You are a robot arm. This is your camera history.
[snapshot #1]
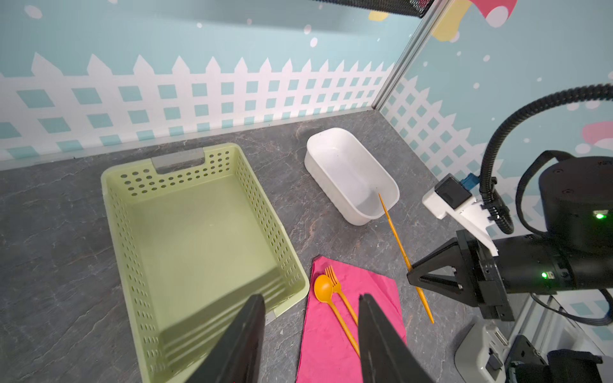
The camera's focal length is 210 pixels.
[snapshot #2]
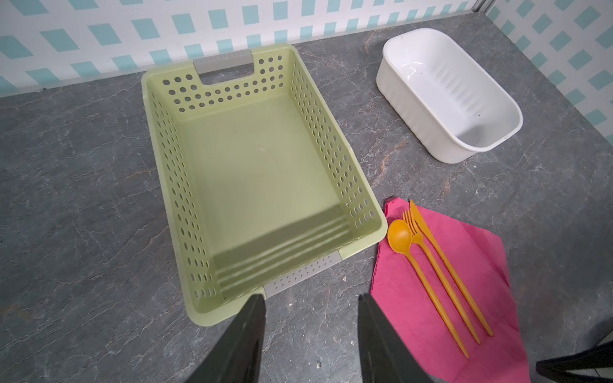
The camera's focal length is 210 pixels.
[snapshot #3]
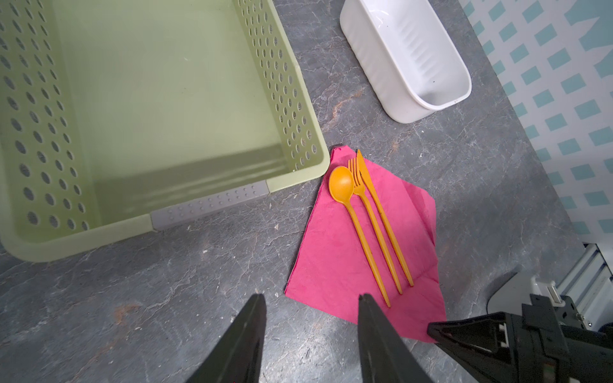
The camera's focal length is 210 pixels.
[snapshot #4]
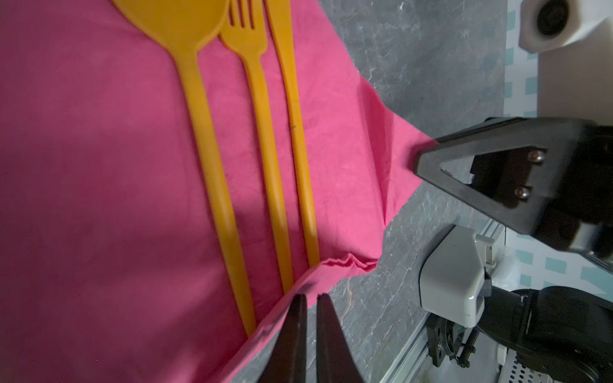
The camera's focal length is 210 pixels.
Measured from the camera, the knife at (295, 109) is 11.4 centimeters away.
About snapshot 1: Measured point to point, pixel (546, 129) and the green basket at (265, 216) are 70.3 centimeters apart.
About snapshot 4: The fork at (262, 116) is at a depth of 10.0 centimeters.
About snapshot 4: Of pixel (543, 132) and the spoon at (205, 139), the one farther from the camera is pixel (543, 132).
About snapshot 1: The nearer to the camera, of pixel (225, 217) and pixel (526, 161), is pixel (225, 217).
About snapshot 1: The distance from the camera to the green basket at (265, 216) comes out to 39.9 centimeters.
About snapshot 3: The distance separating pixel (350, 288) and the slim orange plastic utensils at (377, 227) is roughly 8.2 centimeters.
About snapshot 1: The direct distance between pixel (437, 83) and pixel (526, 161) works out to 32.7 centimeters.
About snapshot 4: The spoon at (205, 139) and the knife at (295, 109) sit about 4.9 centimeters from each other.
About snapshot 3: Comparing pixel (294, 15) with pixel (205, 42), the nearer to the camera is pixel (205, 42).
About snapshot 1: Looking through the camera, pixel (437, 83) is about 69.9 centimeters away.
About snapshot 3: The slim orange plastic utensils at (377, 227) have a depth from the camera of 28.9 centimeters.
